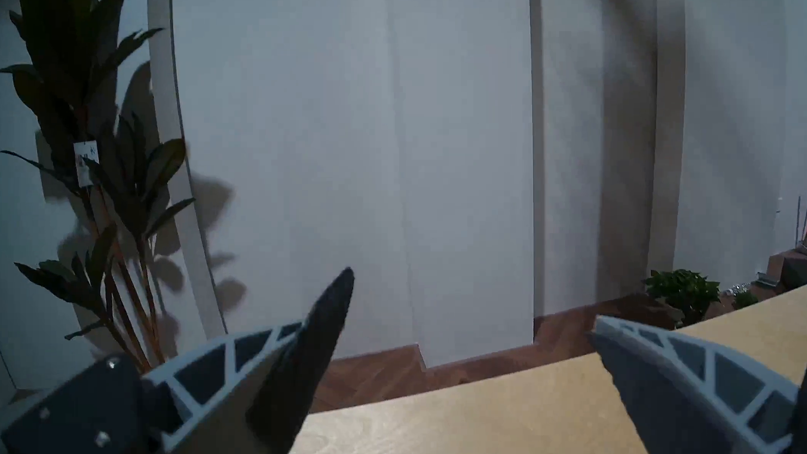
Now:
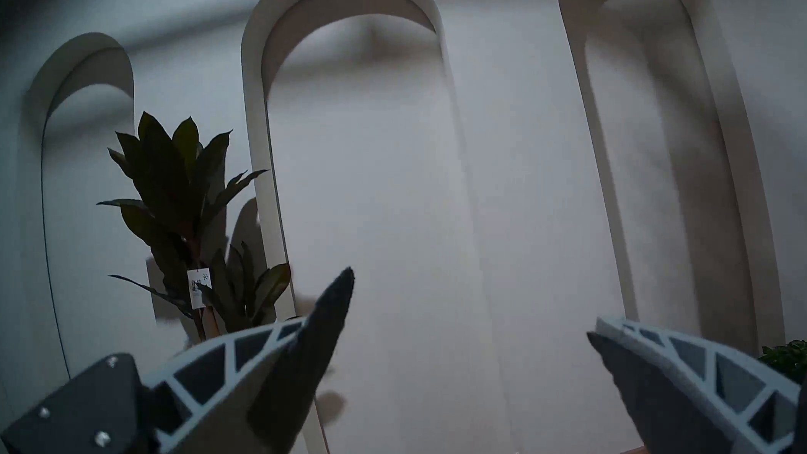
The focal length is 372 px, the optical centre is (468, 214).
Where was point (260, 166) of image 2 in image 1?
[157, 24]
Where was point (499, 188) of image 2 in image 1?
[427, 81]
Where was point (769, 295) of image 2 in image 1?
[665, 225]
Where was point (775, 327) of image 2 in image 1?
[665, 254]
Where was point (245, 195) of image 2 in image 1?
[138, 58]
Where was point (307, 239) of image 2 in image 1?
[206, 113]
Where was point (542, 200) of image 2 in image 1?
[471, 101]
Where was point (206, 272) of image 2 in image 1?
[93, 145]
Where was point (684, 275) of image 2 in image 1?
[592, 195]
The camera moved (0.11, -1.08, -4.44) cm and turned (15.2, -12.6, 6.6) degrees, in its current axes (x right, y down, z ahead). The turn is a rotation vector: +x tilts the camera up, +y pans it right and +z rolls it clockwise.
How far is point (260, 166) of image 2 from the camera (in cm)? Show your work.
In image 1: (157, 24)
Lens distortion: too large to triangulate
Estimated depth ≈ 138.7 cm
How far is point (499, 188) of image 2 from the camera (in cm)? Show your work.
In image 1: (427, 81)
Lens distortion: small
With the camera's turn undone = (427, 81) rotated by (-15.2, 12.6, -6.6) degrees = (501, 186)
Parallax in x = 501 - 499 = 2 px, too small to triangulate
Estimated depth ≈ 140.4 cm
